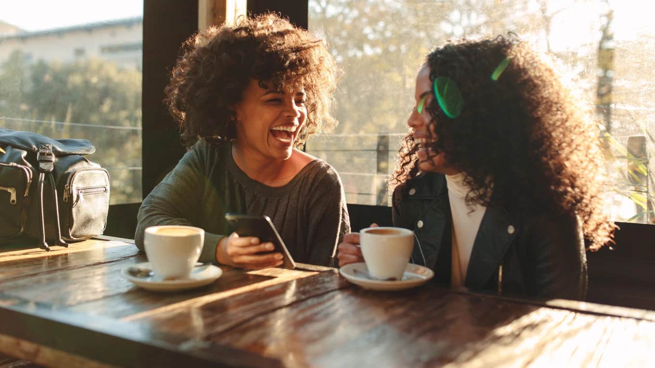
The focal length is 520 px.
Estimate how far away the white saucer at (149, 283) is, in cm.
98.3
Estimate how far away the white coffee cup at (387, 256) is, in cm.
100.4
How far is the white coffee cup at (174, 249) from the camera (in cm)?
99.5
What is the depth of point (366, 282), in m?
1.043
